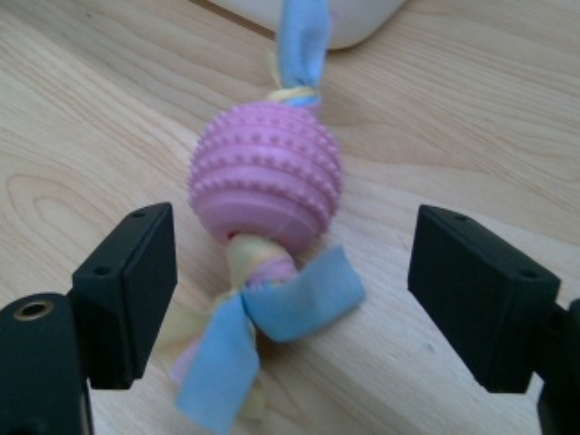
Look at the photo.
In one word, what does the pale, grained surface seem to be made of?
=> Wood
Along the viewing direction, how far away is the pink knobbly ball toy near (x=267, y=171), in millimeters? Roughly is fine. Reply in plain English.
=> Depth: 123 mm.
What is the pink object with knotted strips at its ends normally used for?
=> It is normally used as a toy, likely for a pet to chew and tug.
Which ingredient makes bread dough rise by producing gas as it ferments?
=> Yeast
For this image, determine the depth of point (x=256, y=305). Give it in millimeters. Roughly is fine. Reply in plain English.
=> About 126 mm.
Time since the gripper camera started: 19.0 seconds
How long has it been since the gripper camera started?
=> It has been 19.0 seconds since the gripper camera started.
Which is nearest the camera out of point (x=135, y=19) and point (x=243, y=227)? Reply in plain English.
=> Point (x=243, y=227) is closest.
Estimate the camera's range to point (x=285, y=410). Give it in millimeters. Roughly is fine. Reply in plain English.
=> Around 139 mm.
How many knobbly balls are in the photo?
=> There is one knobbly ball.
